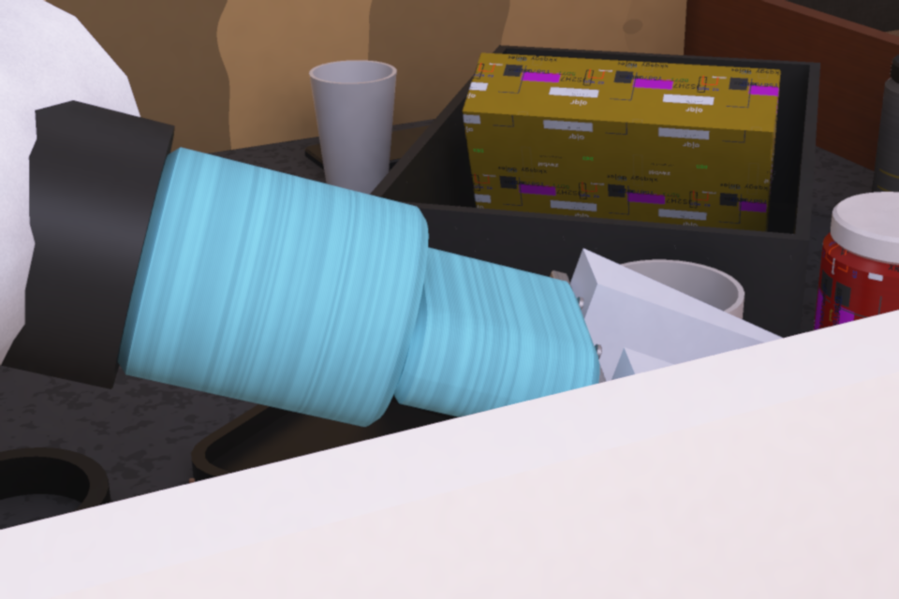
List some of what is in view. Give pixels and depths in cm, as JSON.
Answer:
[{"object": "cup", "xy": [354, 121], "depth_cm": 114.4}]

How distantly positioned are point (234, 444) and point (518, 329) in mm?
428

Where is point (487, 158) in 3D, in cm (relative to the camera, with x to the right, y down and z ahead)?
(2.6, -9.6, 96.1)

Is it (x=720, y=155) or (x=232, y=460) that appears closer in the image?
(x=232, y=460)

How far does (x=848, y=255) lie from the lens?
74.9 cm

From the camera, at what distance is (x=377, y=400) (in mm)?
412

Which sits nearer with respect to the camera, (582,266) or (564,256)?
(582,266)

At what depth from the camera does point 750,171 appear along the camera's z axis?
0.917 metres

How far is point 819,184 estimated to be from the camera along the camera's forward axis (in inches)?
47.62

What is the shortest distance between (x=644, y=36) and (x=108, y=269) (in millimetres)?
1149

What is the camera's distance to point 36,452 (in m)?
0.769

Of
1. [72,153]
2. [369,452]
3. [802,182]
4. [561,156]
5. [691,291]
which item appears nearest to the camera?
[369,452]

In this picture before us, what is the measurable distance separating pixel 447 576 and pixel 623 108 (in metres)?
0.722

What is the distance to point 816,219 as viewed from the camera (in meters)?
1.137

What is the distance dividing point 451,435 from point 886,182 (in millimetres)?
919

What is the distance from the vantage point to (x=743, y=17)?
4.602 feet

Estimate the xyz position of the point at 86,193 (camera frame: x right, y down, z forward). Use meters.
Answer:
(-0.098, -0.029, 0.382)

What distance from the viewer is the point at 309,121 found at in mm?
1333
